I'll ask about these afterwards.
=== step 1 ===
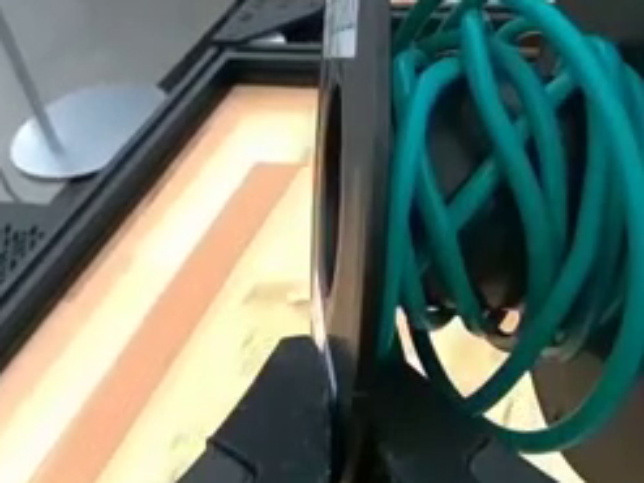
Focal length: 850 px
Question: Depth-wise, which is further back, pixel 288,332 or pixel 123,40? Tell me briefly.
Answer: Farther: pixel 123,40

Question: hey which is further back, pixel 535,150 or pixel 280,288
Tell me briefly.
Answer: My answer is pixel 280,288.

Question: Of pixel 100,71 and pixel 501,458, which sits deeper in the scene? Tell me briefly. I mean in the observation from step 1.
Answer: That's pixel 100,71.

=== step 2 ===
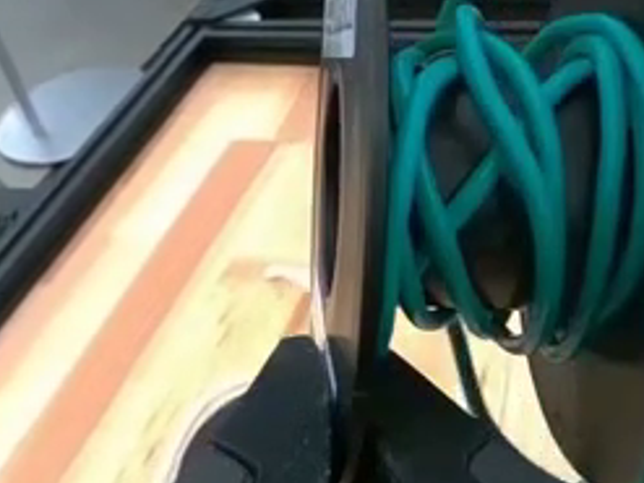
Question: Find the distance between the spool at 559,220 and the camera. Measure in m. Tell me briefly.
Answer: The camera is 0.096 m from the spool at 559,220.

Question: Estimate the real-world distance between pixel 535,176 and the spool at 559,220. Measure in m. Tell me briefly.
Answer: Best guess: 0.006 m.

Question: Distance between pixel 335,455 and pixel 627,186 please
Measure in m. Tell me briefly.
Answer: The distance is about 0.043 m.

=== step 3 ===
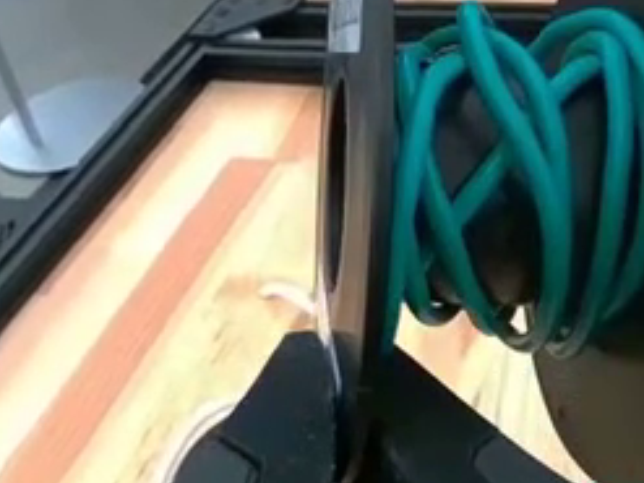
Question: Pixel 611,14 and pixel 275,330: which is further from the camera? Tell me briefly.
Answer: Pixel 275,330, it's more distant.

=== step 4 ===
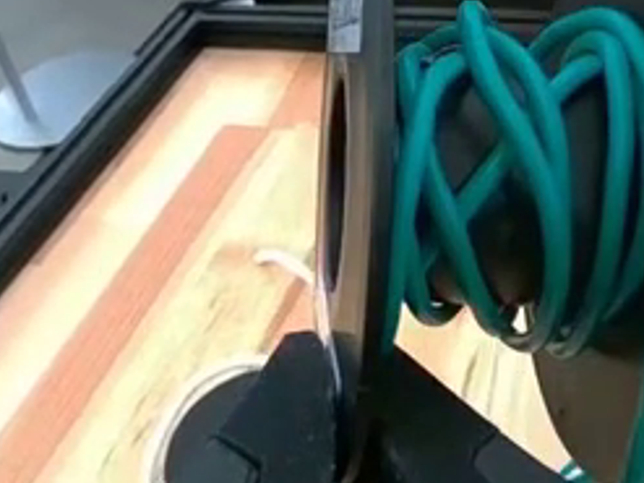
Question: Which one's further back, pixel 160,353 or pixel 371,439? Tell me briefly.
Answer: Pixel 160,353 is the farther one.

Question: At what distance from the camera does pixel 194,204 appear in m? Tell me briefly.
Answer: 0.427 m from the camera.

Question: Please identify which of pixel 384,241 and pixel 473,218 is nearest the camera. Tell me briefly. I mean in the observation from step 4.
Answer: Pixel 384,241 is in front.

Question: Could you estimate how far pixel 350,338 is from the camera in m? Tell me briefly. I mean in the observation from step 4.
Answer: 0.091 m, roughly.

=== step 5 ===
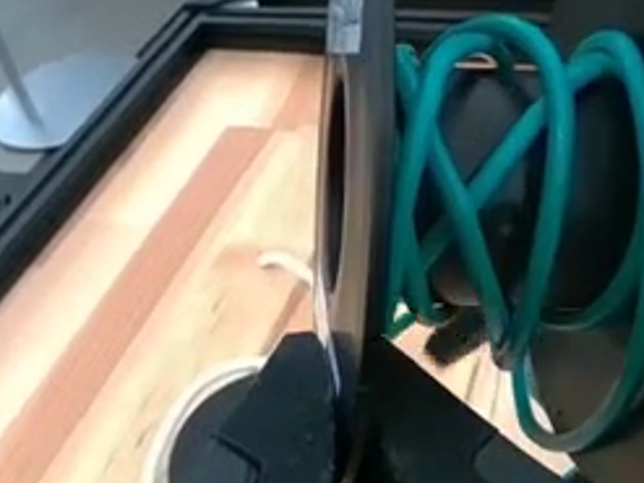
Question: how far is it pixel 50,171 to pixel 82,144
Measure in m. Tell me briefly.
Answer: Estimated: 0.025 m.

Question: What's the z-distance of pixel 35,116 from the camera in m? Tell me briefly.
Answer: Depth: 1.831 m.

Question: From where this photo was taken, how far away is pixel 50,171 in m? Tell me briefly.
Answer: Around 0.441 m.

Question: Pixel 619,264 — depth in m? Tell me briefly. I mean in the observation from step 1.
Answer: Roughly 0.109 m.

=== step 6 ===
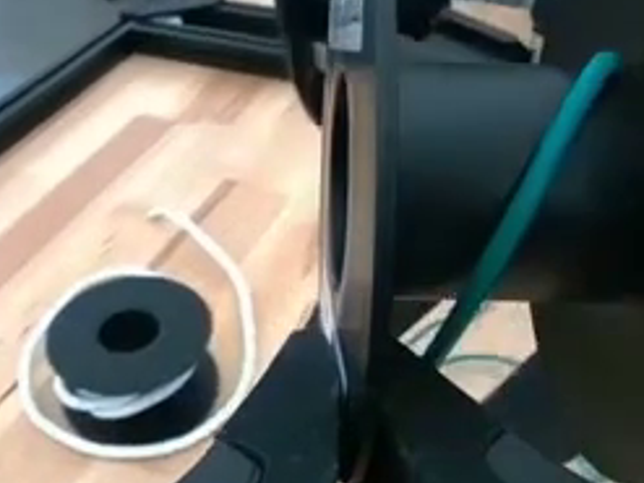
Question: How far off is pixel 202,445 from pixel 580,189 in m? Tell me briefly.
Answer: Estimated: 0.255 m.

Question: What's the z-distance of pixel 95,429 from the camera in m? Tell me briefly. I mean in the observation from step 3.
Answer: Roughly 0.348 m.

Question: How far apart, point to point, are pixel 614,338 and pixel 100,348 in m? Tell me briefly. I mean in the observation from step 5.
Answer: Best guess: 0.285 m.

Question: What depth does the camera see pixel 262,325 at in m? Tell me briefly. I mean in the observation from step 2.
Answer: 0.369 m from the camera.

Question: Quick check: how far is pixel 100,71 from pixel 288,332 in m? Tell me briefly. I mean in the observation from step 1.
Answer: They're about 1.944 m apart.

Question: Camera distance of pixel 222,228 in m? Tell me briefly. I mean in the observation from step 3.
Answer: The camera is 0.433 m from pixel 222,228.

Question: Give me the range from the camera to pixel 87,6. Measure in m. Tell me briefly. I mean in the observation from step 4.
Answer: Approximately 2.265 m.

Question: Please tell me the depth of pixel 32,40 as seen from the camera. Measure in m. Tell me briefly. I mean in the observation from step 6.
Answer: The camera is 2.296 m from pixel 32,40.

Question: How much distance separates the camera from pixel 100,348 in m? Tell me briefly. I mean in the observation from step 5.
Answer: Looks like 0.367 m.

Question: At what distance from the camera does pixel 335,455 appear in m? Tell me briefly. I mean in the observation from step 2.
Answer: It's about 0.085 m away.

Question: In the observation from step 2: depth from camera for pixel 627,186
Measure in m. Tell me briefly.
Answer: Depth: 0.095 m.

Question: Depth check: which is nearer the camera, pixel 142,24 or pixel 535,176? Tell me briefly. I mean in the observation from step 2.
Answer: The nearer one is pixel 535,176.

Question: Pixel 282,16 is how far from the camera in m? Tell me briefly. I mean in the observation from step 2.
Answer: I'd say 0.548 m.

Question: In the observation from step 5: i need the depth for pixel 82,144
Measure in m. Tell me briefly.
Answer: Its depth is about 0.456 m.

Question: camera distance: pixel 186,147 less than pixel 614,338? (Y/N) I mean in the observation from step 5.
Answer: N

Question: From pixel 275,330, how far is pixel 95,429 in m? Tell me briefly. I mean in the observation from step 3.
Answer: Straight line: 0.088 m.

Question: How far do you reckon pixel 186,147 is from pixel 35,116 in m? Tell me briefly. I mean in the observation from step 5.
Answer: About 1.494 m apart.

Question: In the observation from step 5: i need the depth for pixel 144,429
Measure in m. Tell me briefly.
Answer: Depth: 0.332 m.

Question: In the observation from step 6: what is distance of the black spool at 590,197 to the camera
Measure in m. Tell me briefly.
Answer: Its depth is about 0.112 m.

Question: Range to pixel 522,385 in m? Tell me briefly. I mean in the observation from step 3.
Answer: Pixel 522,385 sits about 0.334 m away.

